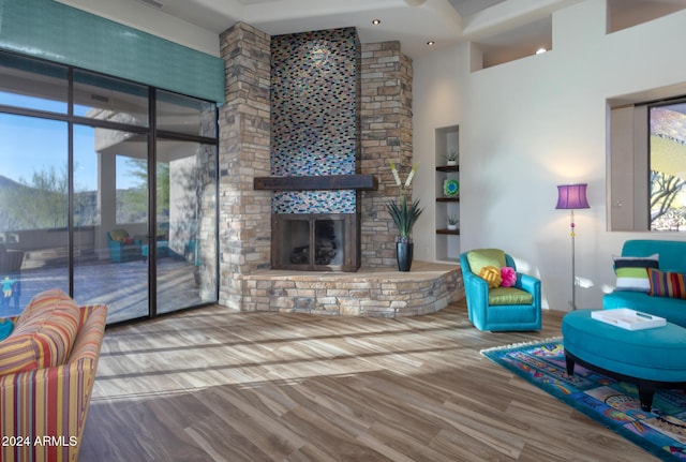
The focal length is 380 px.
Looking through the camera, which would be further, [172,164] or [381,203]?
[381,203]

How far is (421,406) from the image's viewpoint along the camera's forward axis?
260 cm

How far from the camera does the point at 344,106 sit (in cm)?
543

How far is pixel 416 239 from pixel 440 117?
2.03 m

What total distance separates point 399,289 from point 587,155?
292cm

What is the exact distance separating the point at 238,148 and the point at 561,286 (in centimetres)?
474

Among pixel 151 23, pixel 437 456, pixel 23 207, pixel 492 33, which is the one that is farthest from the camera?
pixel 492 33

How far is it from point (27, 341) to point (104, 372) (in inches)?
72.2

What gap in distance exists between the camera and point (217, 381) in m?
3.01

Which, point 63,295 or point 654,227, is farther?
point 654,227

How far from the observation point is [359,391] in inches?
111

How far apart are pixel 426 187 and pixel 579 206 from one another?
90.6 inches

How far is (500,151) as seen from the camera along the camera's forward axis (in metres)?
5.59

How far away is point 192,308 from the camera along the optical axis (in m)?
5.26

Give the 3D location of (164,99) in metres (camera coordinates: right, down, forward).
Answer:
(-2.30, -1.70, 4.89)

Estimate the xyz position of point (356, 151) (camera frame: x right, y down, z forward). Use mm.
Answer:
(193, -1140, 5457)

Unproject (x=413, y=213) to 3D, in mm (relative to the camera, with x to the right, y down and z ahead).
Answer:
(981, -240, 5309)

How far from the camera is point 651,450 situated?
2.11 metres

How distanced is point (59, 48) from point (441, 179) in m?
5.28

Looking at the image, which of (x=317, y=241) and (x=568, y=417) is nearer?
(x=568, y=417)

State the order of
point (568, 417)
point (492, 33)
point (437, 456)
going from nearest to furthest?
point (437, 456) < point (568, 417) < point (492, 33)

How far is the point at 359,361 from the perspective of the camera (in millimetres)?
3391

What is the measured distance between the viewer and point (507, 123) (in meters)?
5.50
